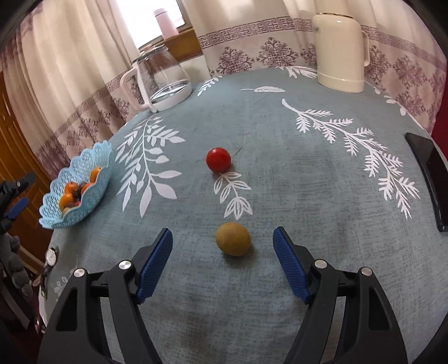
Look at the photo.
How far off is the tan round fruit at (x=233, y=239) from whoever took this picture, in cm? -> 12.4 cm
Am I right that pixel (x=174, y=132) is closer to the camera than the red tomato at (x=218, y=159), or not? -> Nope
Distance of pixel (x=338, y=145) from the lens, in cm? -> 17.3 cm
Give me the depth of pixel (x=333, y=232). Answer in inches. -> 4.6 in
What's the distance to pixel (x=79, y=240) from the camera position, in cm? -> 19.3 cm
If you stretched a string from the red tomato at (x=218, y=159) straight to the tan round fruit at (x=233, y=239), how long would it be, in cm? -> 9.8 cm
